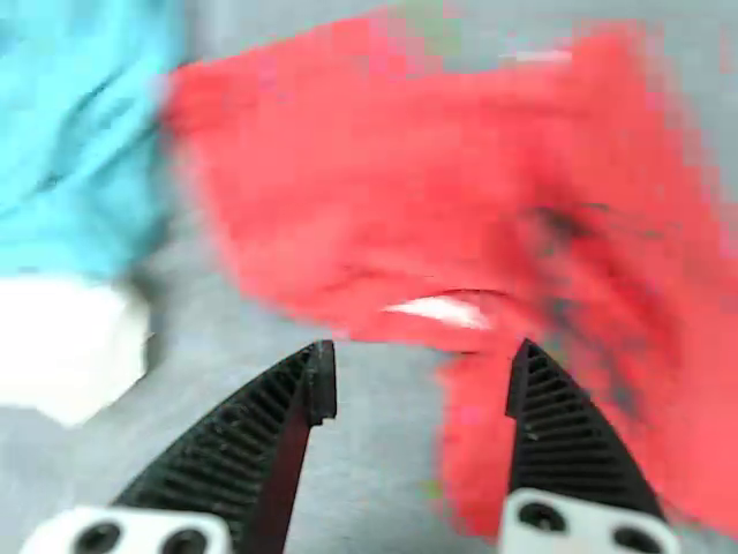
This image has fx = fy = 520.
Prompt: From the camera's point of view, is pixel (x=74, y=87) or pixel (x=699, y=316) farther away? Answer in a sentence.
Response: I'd go with pixel (x=699, y=316).

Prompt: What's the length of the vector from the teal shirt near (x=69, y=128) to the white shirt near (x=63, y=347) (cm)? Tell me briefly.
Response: Estimated: 9.8 cm.

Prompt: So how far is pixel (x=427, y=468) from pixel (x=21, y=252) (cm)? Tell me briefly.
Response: roughly 22.1 cm

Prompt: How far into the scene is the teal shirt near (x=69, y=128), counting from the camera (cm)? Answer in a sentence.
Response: The teal shirt near (x=69, y=128) sits about 23.7 cm away.

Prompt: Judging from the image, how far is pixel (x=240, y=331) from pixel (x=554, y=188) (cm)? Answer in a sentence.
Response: That's roughly 17.1 cm.

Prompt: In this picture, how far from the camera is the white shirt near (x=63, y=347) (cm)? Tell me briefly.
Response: Somewhere near 23.5 cm.

